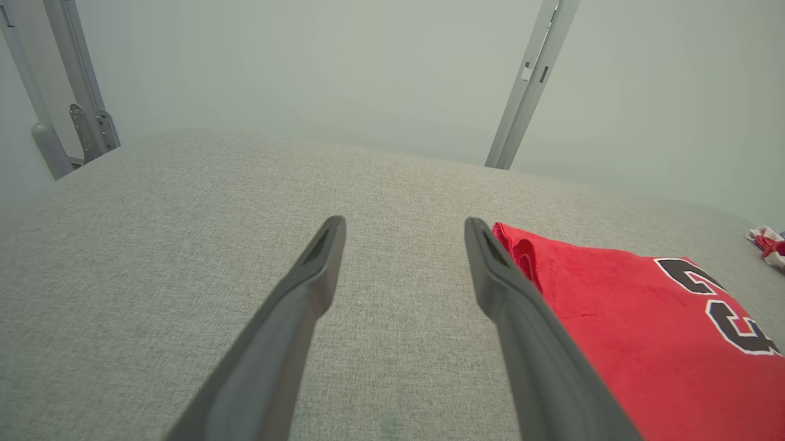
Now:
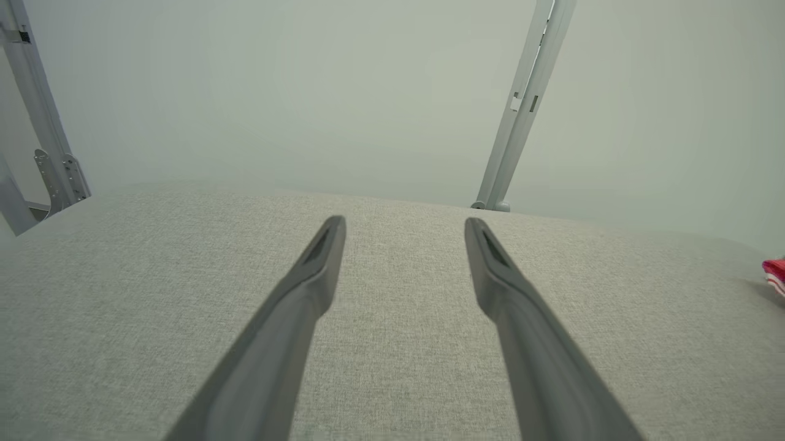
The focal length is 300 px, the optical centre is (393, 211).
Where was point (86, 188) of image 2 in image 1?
[118, 142]
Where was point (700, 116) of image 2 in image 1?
[702, 94]
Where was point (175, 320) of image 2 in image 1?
[241, 220]
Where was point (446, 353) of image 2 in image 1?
[457, 255]
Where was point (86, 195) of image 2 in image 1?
[116, 147]
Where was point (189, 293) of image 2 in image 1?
[248, 204]
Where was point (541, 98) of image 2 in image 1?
[551, 69]
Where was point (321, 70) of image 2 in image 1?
[344, 34]
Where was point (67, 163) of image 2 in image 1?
[101, 117]
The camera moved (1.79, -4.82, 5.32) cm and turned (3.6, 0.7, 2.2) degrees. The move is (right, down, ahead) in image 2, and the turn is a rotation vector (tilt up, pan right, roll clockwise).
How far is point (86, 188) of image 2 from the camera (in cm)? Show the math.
Match in image 1: (118, 142)
Lens distortion: too large to triangulate
Depth by eye ≈ 70.1 cm
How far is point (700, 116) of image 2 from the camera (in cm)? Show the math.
Match in image 1: (702, 94)
Lens distortion: too large to triangulate
Depth by eye ≈ 65.4 cm
